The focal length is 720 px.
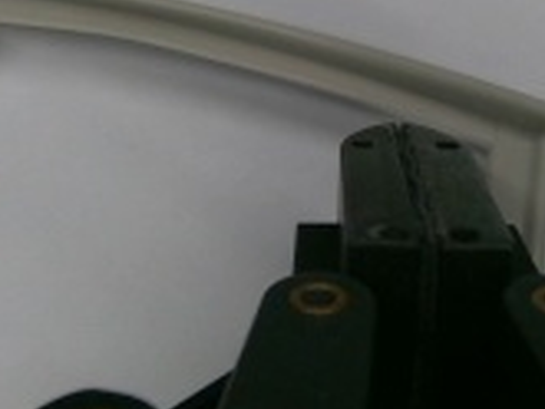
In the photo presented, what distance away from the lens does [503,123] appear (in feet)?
0.380

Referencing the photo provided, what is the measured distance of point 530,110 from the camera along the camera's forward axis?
0.361 feet

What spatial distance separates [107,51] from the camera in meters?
0.120

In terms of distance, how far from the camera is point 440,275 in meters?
0.073

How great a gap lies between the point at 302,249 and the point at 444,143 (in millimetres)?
26

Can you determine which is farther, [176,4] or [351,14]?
[351,14]

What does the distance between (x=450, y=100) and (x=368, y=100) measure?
14 mm

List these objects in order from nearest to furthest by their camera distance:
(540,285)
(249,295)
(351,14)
(540,285) → (249,295) → (351,14)

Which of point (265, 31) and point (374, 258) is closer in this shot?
point (374, 258)

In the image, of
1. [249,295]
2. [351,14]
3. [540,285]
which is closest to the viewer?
[540,285]

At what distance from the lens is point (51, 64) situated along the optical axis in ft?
0.384

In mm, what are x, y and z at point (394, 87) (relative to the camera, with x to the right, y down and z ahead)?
(20, -19, 116)

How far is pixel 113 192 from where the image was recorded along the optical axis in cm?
10.9

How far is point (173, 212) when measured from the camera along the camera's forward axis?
10.9 cm

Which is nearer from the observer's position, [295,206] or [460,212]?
[460,212]

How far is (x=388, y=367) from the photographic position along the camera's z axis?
7.6cm

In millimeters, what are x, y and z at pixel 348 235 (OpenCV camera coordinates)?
(8, 3, 76)

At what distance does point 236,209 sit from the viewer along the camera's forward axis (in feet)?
0.365

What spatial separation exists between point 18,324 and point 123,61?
0.045 meters

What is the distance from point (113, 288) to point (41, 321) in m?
0.012

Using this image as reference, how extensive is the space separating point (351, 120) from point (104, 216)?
4.5cm

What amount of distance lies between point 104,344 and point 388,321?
0.190 ft

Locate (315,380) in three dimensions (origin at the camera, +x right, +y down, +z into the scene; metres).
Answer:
(0.004, 0.014, 0.059)
